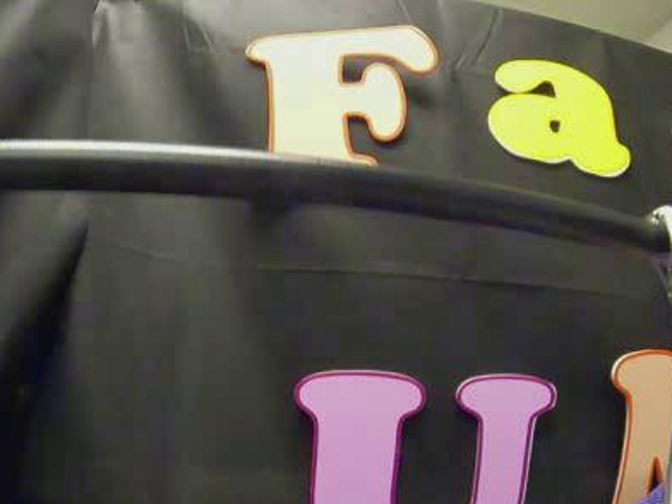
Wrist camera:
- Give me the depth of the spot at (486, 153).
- 71.8 cm
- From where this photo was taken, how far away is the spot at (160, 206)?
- 64.0 cm
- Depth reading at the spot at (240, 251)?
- 64.2 cm
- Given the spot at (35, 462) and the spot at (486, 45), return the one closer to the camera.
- The spot at (35, 462)
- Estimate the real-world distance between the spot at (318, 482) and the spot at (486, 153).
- 52.2 cm
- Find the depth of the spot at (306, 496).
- 54.5 cm
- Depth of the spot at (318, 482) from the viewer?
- 55.2 cm
